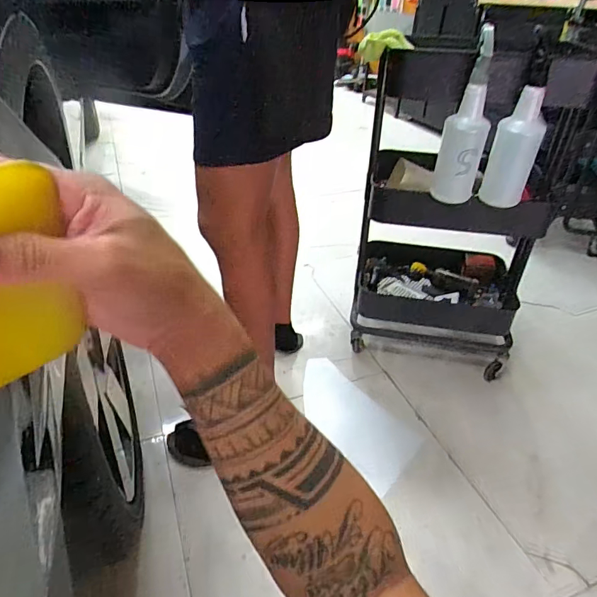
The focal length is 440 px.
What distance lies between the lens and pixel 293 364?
49.77 inches

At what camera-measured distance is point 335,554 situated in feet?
0.820

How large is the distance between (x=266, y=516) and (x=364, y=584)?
69 mm

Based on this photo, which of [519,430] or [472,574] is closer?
[472,574]

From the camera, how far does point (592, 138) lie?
5.305 feet

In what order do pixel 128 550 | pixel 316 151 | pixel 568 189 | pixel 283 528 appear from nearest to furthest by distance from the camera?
pixel 283 528 → pixel 128 550 → pixel 316 151 → pixel 568 189

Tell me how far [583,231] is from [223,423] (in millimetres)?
2202

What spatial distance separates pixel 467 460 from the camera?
1.056 metres

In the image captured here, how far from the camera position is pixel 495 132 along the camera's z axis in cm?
88.7

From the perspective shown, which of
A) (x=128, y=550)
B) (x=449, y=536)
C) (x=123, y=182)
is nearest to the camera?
(x=128, y=550)

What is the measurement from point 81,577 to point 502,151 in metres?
1.090

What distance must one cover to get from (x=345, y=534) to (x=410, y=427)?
83.6cm

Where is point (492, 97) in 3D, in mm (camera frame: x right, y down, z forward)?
(380, -394, 851)

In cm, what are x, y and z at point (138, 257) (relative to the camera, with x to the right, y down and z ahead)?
(-7.1, -1.8, 19.3)

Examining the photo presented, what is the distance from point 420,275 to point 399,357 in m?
0.273

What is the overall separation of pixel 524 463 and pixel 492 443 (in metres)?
0.079

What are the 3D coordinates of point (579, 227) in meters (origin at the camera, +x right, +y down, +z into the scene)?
(1.267, -0.319, 1.960)

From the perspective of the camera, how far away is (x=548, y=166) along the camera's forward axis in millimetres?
1032

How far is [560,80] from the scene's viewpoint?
0.846 m

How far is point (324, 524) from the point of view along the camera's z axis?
0.825 ft

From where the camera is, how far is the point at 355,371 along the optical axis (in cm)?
124.6

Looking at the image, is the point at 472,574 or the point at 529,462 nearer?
the point at 472,574

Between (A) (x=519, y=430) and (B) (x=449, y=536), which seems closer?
(B) (x=449, y=536)
